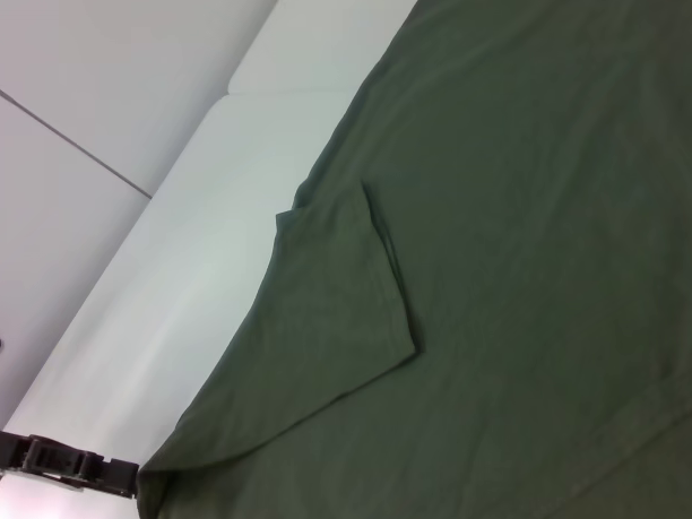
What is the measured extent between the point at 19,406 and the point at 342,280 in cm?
48.2

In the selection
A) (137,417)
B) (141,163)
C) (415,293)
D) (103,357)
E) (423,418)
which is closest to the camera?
(423,418)

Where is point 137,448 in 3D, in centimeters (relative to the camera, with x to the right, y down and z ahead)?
(-17.5, 15.9, 58.2)

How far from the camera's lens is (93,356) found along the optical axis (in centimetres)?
72.5

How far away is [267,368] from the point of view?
509 millimetres

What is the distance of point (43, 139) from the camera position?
774 millimetres

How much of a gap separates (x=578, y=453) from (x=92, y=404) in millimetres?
501

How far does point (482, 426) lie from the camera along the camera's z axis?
1.198 feet

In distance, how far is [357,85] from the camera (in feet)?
2.126

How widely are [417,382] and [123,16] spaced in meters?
0.604

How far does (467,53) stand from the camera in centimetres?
55.0

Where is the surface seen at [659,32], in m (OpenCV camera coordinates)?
(0.194, -0.141, 0.427)

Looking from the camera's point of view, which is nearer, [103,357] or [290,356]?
[290,356]

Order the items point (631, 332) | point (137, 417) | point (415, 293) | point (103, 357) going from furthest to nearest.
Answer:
1. point (103, 357)
2. point (137, 417)
3. point (415, 293)
4. point (631, 332)

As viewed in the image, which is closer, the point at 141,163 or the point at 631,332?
the point at 631,332

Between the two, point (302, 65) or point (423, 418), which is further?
point (302, 65)

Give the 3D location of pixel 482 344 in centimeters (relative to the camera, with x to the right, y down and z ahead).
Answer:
(7.8, 4.9, 39.3)

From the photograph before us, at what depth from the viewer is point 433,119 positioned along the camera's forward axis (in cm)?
53.6

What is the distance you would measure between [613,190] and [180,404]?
37.7cm

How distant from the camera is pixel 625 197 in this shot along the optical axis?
0.380 metres

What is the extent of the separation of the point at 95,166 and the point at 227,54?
0.220m

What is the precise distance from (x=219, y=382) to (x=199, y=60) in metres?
0.485

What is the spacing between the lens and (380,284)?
1.556ft
